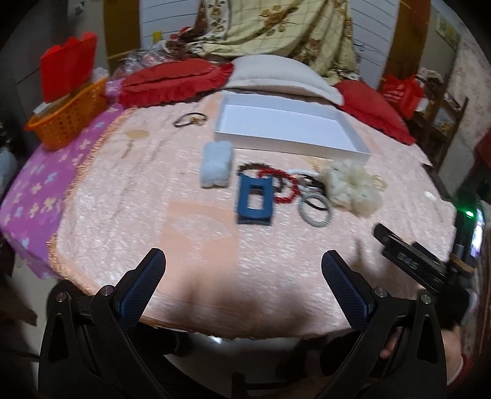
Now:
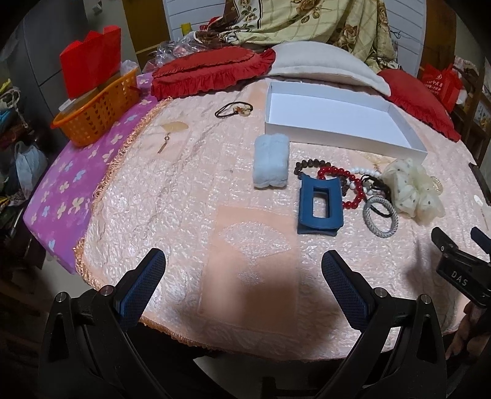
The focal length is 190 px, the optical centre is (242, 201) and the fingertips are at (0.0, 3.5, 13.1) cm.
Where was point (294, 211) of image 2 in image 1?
[234, 205]
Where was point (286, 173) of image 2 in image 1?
[227, 174]
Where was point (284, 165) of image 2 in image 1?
[225, 167]
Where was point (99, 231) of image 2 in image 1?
[70, 226]
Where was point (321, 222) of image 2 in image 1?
[255, 213]
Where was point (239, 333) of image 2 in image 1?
[189, 308]
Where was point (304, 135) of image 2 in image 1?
[250, 142]
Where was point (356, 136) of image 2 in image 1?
[298, 142]
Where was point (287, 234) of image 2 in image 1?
[228, 224]
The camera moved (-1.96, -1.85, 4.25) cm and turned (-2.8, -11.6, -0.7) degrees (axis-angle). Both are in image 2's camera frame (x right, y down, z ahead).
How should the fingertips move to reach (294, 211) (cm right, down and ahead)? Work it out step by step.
Match in image 1: (234, 205)
Lens distortion: too large to triangulate
Depth by eye ~ 22.0 cm
Right of the camera = (x - centre x) * depth / focal length = (294 - 242) * 22.0 / 190 = 6.0 cm
Down from the camera = (y - centre y) * depth / focal length = (211 - 201) * 22.0 / 190 = 1.2 cm
From the fingertips = (right, down, depth) - fingertips = (6.0, 1.2, 22.0) - (0.0, 3.5, 13.1) = (6.0, -2.3, 8.9) cm
Between the fingers? no
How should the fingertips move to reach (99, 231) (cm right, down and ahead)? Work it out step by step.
Match in image 1: (70, 226)
Lens distortion: too large to triangulate
Depth by eye ~ 21.5 cm
Right of the camera ~ -20.9 cm
Down from the camera ~ 4.5 cm
From the fingertips = (right, down, depth) - fingertips = (-20.9, 4.5, 21.5) - (0.0, 3.5, 13.1) = (-20.9, 1.0, 8.4) cm
Between the fingers? no
